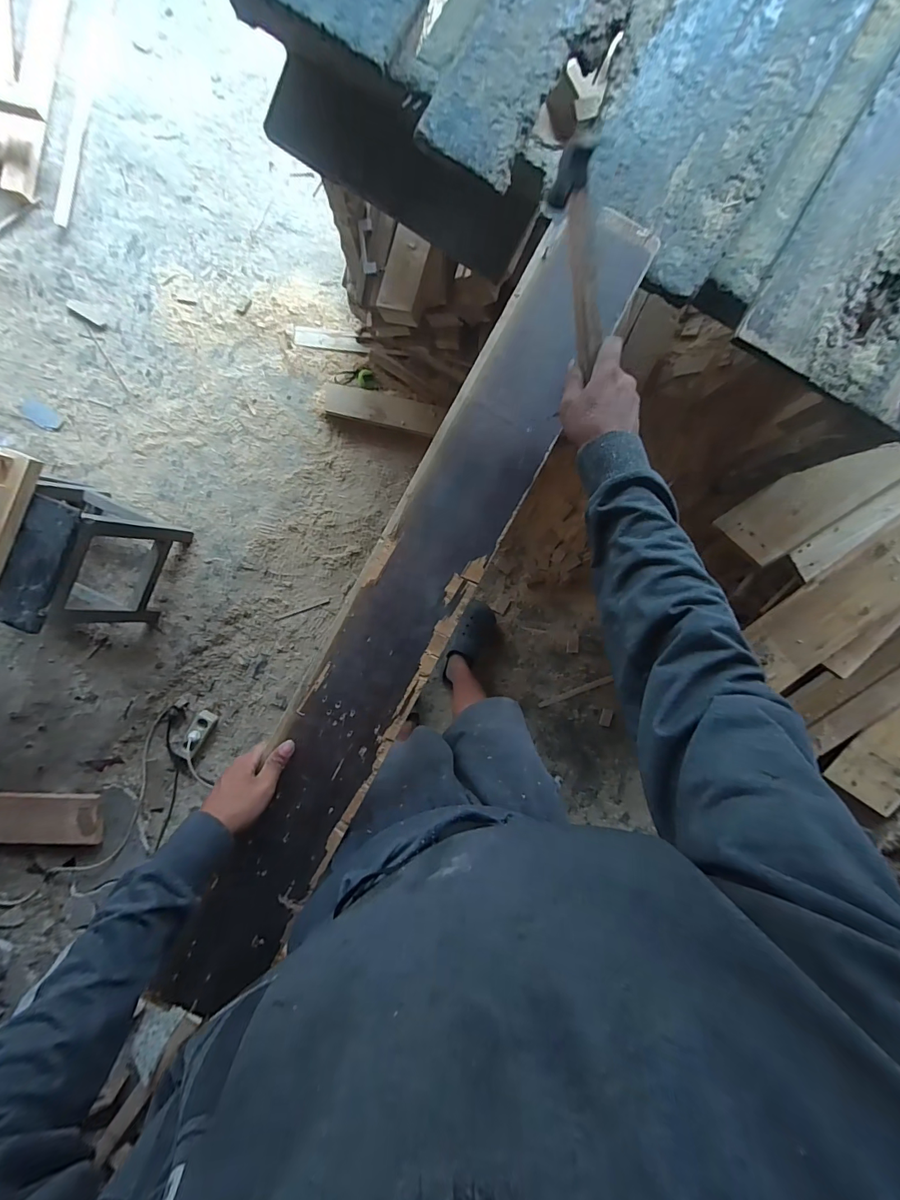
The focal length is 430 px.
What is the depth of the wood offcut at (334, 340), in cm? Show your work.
Opposite edges: (291, 336), (366, 347)
Physical span ≈ 24.7 cm
Apparent span = √((366 − 291)² + (347 − 336)²) = 76 px
Depth = focal length × physical span / apparent span = 430 × 24.7 / 76 = 139.8 cm
